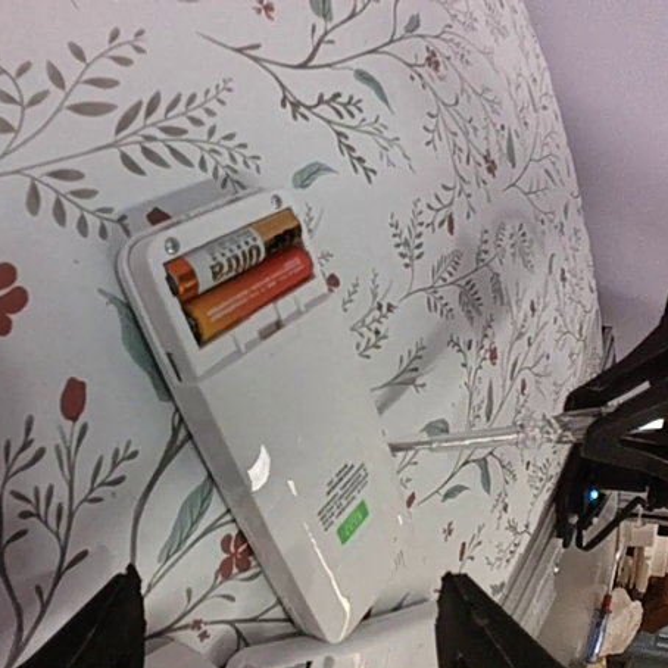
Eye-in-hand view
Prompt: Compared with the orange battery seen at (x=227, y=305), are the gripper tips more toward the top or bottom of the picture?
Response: bottom

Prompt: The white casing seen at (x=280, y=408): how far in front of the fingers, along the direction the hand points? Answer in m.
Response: around 0.045 m

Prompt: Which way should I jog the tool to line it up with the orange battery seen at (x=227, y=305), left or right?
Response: left

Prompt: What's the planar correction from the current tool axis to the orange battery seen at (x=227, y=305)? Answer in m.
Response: 0.015 m to the left, 0.045 m up

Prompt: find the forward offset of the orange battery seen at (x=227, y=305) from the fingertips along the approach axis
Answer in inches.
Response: around 1.9 in

